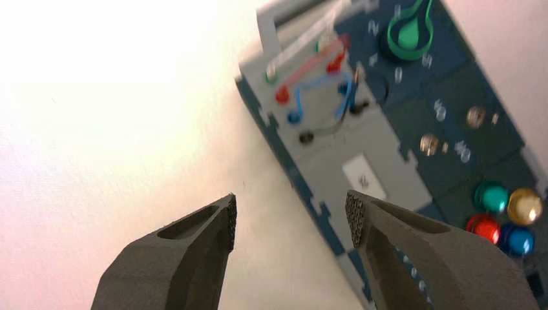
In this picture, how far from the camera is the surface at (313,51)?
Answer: 28cm
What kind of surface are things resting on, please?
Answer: They are resting on a plain, pale surface.
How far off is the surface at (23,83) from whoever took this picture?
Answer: 35cm
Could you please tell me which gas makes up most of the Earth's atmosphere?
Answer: Nitrogen makes up most of the Earth's atmosphere.
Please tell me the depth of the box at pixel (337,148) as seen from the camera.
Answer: 28cm
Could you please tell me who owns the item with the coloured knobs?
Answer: Sorry, the photo can't show that.
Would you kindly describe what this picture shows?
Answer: It shows a blurry view past two dark gripper fingers of a grey board-like object with a handle, coloured cables and round coloured knobs, lying on a pale surface.
